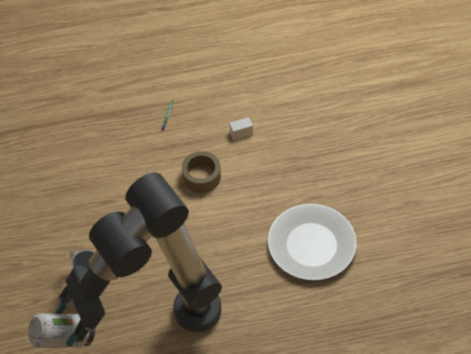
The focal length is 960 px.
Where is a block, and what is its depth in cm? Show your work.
Location: (241, 128)
Edges: (229, 132), (252, 125)
Apparent size = √((252 − 229)² + (132 − 125)²) = 24 px
Actual size ≈ 6.5 cm
Depth = focal length × actual size / apparent size = 960 × 6.5 / 24 = 260.0 cm
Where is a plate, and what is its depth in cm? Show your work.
Location: (312, 241)
Edges: (268, 241), (355, 241)
Apparent size = 355 − 268 = 87 px
Actual size ≈ 22.2 cm
Depth = focal length × actual size / apparent size = 960 × 22.2 / 87 = 245.0 cm
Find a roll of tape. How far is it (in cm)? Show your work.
Location: (197, 161)
Edges: (201, 151), (201, 192)
Apparent size = 192 − 151 = 41 px
Actual size ≈ 11.4 cm
Depth = focal length × actual size / apparent size = 960 × 11.4 / 41 = 266.9 cm
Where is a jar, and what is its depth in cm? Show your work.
Location: (56, 331)
Edges: (61, 314), (61, 347)
Apparent size = 347 − 314 = 33 px
Actual size ≈ 6.9 cm
Depth = focal length × actual size / apparent size = 960 × 6.9 / 33 = 200.7 cm
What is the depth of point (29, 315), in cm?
237.1
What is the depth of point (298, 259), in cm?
244.7
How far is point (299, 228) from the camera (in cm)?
249.9
